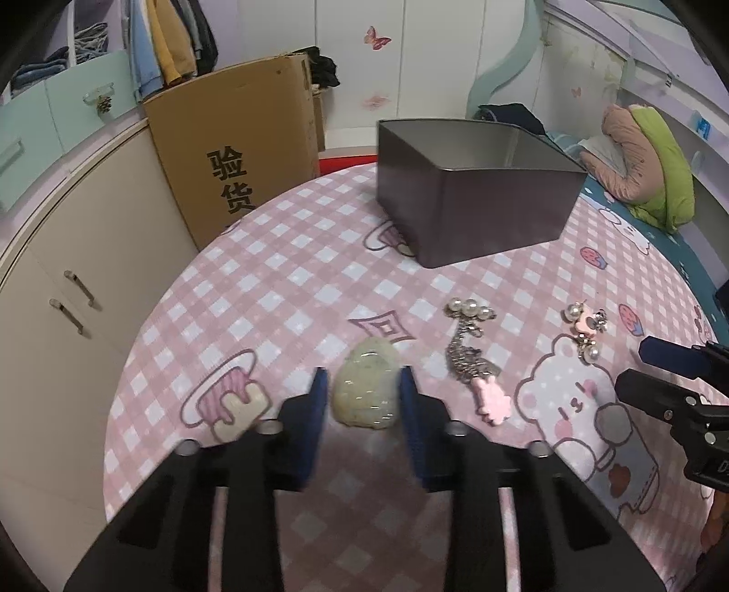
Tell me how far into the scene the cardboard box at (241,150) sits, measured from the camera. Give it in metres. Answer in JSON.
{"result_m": 0.627}

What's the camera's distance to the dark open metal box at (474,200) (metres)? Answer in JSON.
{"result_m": 0.140}

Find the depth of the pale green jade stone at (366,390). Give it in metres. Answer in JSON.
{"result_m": 0.121}

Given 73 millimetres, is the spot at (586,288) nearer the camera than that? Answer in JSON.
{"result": false}

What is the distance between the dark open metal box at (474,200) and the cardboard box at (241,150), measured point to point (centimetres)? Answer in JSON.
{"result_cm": 72.6}

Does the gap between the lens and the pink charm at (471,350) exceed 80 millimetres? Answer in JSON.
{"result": true}

